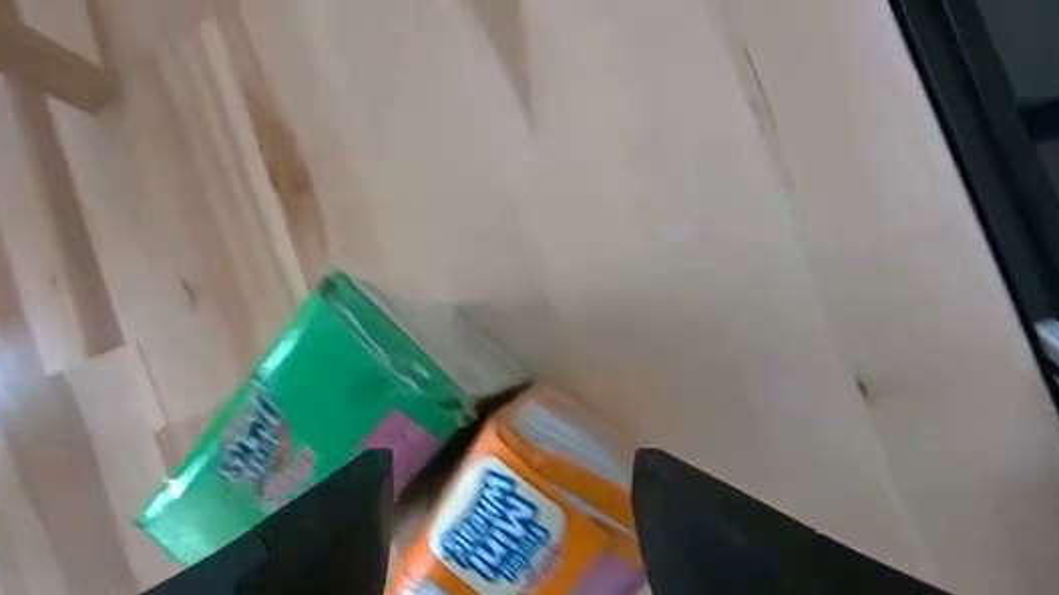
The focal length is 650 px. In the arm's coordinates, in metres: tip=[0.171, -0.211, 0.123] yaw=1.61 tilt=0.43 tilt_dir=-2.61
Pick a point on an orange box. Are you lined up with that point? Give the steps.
Orange box: pixel (519, 581)
Going straight down, the gripper lands at: (534, 468)
Offset right in the picture ≈ -0.003 m
Offset up in the picture ≈ -0.022 m
Picture right, in the arm's axes = (cos(yaw), sin(yaw)) = (cos(1.61), sin(1.61)) = (-0.039, 0.999)
Picture up, in the arm's axes = (-sin(yaw), cos(yaw)) = (-0.999, -0.039)
Move = offset right · picture right + offset up · picture up = -0.003 · (-0.039, 0.999) + (-0.022) · (-0.999, -0.039) = (0.022, -0.002) m
Target = tip + move = (0.171, -0.211) + (0.022, -0.002) = (0.193, -0.213) m
Distance to move = √(0.022² + (-0.002)²) = 0.022 m
Lined up (within 0.02 m)? 0.022 ≥ 0.02, so no
